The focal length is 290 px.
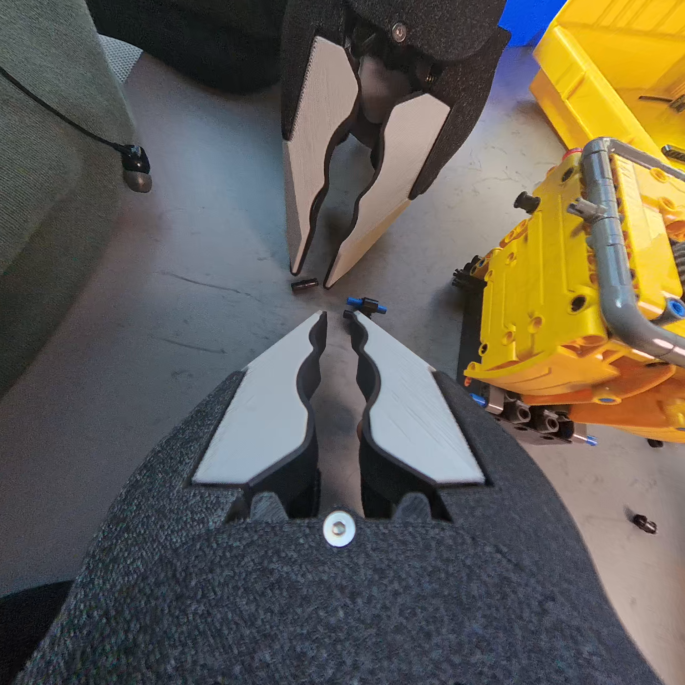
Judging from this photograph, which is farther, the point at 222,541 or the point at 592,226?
the point at 592,226

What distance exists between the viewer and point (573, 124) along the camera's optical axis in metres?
0.284

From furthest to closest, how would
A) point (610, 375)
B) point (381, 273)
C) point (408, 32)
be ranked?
point (381, 273), point (408, 32), point (610, 375)

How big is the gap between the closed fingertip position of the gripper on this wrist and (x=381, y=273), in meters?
0.059

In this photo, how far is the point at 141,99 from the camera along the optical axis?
0.648 feet

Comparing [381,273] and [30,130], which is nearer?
[30,130]

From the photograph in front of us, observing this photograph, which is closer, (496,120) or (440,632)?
(440,632)

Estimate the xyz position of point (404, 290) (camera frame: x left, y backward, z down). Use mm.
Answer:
(-42, -193, -35)

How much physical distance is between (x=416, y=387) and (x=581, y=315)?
0.055 meters

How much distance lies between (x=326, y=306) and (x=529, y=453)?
5.94 inches

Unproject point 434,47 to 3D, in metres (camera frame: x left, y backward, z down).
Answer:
(-0.038, -0.120, -0.123)

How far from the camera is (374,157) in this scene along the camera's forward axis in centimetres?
15.9

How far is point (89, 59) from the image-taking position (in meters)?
0.131

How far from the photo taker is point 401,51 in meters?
0.127

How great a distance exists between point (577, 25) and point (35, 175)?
1.477 ft

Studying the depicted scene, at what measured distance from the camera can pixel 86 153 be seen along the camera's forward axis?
0.128 m

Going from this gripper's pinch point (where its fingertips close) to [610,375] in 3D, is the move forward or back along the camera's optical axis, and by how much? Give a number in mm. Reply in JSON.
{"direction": "back", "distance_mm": 58}

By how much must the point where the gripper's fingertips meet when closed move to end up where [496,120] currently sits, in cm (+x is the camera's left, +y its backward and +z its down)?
(-15.8, -14.2, -21.3)

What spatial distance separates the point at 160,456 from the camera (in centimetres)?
6.8

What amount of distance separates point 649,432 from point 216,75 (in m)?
0.335

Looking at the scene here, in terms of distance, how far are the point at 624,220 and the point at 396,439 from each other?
0.343 feet

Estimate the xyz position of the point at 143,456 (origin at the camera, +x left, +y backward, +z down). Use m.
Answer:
(0.088, -0.128, 0.051)

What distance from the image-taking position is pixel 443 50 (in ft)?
0.395

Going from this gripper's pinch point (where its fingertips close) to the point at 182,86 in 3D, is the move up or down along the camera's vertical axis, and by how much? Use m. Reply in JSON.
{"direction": "up", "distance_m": 0.173}

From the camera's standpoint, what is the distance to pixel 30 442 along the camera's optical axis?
0.394 ft

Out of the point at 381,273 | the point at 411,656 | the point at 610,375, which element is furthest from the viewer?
the point at 381,273

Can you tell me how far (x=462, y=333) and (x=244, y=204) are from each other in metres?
0.165
